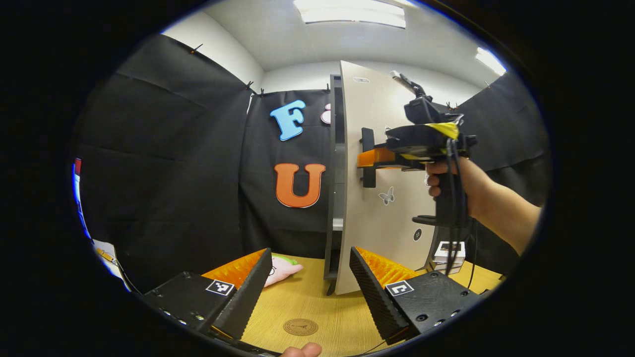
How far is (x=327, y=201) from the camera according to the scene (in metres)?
0.83

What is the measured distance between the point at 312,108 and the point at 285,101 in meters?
0.21

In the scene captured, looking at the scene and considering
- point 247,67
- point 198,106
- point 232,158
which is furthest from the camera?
point 247,67

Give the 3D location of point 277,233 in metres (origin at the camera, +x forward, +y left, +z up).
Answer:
(0.866, 0.227, -0.358)

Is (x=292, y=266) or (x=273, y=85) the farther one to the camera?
(x=273, y=85)

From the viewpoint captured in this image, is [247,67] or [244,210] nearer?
[244,210]

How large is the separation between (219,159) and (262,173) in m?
0.27

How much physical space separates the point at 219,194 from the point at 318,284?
708 mm

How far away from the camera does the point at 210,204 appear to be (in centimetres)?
70.5

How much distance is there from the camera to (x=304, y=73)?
1329 mm

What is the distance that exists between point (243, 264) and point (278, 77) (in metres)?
1.90

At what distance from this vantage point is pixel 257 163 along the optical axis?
914mm

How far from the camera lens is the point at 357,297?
0.40 metres

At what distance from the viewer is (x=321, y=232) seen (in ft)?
2.70

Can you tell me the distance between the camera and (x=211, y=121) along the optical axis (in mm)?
686

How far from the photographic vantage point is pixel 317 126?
916 millimetres

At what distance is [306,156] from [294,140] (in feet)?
0.47

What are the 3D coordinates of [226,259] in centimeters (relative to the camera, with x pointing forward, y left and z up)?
(73.2, 53.5, -54.1)

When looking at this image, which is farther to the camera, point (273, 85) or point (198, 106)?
point (273, 85)

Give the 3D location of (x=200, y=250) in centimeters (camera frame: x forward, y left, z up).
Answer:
(60.3, 61.9, -43.2)

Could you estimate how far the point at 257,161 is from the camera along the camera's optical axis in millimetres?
915

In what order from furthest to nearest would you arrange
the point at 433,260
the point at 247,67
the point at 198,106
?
the point at 247,67
the point at 198,106
the point at 433,260

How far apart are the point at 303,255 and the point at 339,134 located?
769mm
